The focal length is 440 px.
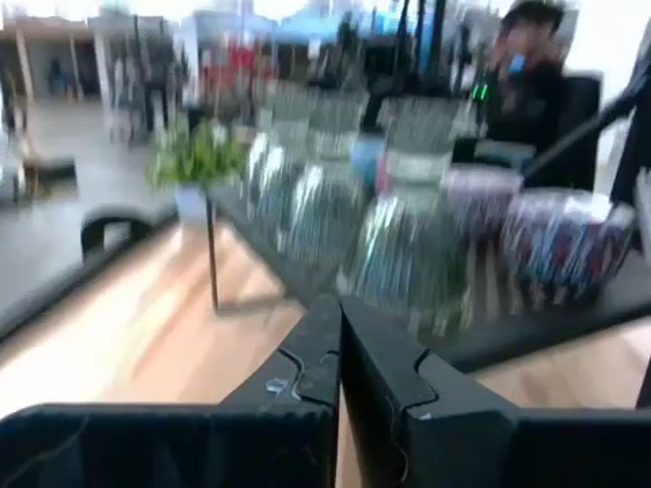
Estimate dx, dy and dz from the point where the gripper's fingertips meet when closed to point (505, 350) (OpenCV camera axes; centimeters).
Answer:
(7.3, 2.6, 8.3)

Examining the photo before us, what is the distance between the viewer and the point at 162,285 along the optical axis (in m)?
0.520

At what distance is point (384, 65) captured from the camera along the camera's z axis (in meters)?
0.564

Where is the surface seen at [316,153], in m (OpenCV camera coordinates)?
(-0.006, -0.056, 0.273)

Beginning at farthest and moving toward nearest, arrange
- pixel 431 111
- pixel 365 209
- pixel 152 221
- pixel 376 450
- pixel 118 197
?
pixel 118 197 > pixel 152 221 > pixel 365 209 > pixel 431 111 > pixel 376 450

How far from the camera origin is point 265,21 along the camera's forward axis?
12.987 feet

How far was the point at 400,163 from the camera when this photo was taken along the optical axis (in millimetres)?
211

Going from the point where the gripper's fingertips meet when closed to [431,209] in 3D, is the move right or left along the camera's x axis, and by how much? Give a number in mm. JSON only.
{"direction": "right", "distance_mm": 46}

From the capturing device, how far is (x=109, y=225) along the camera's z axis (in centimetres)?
63.4

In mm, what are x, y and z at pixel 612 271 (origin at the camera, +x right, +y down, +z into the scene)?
(154, 15, 243)

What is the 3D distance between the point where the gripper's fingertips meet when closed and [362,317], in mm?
19

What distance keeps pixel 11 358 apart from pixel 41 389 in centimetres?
6.3

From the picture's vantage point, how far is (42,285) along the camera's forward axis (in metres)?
2.306

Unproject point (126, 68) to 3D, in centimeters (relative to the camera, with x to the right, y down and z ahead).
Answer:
(-210.5, -185.9, 453.8)

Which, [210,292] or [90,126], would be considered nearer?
[210,292]

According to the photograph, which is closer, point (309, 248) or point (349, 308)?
point (349, 308)

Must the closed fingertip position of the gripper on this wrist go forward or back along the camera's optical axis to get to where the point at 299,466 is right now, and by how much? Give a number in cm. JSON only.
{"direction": "back", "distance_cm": 7.4}

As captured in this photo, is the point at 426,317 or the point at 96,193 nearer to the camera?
the point at 426,317

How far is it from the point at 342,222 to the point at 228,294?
10.75 inches

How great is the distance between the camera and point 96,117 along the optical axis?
4.992m

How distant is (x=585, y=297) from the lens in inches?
9.30

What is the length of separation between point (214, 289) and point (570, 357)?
14.27 inches

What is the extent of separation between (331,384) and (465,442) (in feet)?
0.083

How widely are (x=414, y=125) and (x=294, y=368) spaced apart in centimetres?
16.4

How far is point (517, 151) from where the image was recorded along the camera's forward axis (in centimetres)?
174.4

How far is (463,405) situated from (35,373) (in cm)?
41.3

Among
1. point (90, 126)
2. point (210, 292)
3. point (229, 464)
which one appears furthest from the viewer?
point (90, 126)
